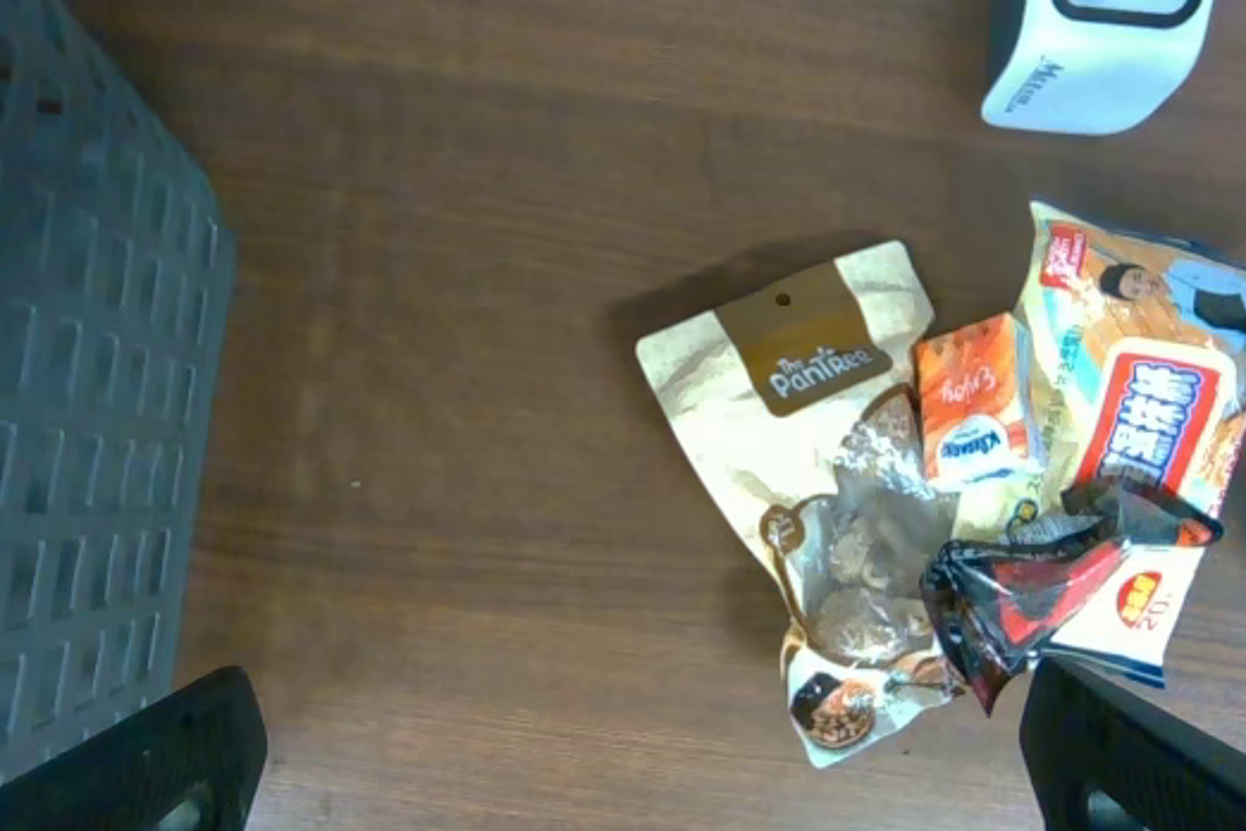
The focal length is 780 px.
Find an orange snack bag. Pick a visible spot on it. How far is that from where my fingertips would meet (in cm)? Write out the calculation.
Where the fingertips would meet: at (640, 705), depth ≈ 9.5 cm
Orange snack bag: at (972, 361), depth ≈ 36.4 cm
Ahead = object depth - fingertip depth = 36.4 - 9.5 = 26.9 cm
Right of the fingertips ≈ 15.3 cm
Down from the fingertips ≈ -6.6 cm
Total distance = sqrt(ahead^2 + right^2 + down^2) = sqrt(26.9^2 + 15.3^2 + (-6.6)^2) = 31.6 cm
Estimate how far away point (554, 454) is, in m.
0.40
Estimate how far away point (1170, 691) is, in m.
0.40
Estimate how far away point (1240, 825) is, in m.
0.06
